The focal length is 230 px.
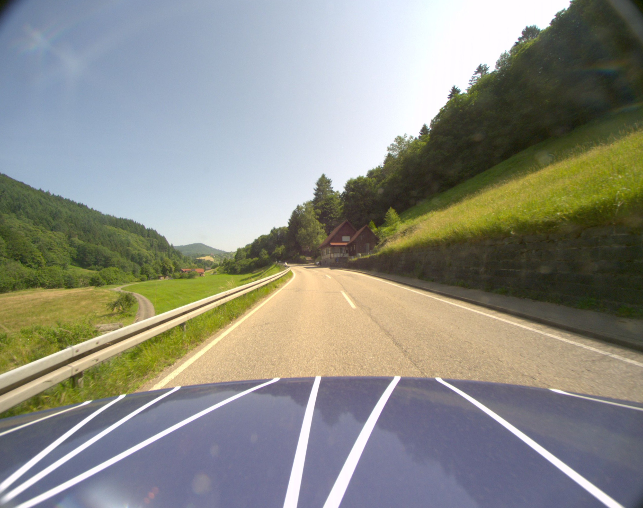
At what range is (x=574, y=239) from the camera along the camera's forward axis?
20.1 feet

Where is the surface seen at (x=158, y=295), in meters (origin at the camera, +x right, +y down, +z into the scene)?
(-54.71, 13.94, 77.54)

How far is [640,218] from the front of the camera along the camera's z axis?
4.96 metres

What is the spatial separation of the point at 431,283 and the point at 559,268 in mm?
6612

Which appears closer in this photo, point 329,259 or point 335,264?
point 335,264

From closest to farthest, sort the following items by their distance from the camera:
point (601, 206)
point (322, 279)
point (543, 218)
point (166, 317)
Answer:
point (601, 206) → point (543, 218) → point (322, 279) → point (166, 317)

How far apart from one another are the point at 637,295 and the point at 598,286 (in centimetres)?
69

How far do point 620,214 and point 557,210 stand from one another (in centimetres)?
182

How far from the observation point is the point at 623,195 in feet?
18.2

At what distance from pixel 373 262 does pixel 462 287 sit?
52.2 ft

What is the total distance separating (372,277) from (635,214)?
47.0ft

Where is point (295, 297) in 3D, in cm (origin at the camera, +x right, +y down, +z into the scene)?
(-116, 198, 1054)

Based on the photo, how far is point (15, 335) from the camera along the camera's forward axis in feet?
63.4

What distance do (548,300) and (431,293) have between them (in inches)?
153

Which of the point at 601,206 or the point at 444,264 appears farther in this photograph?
the point at 444,264

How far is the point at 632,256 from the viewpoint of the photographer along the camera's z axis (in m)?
4.98

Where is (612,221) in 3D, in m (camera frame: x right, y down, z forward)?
(6.60, -0.74, 5.40)

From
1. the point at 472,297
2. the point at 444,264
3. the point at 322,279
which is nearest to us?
the point at 472,297

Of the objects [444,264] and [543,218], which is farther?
[444,264]

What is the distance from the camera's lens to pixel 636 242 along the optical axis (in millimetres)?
4952

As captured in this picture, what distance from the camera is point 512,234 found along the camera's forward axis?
807 centimetres

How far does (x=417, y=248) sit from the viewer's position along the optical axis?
1568 cm

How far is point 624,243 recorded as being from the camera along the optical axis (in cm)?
514
